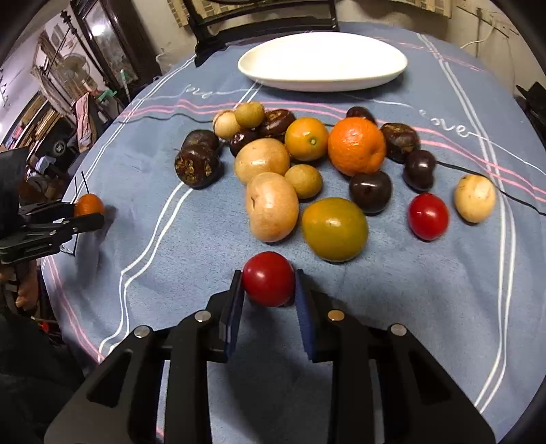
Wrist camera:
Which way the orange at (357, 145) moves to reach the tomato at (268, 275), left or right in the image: left.
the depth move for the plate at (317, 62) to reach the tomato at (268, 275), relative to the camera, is closer
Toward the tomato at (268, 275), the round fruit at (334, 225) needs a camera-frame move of 3.6cm left, 2.7cm down and 0.0cm forward.
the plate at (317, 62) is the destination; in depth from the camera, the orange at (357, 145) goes farther
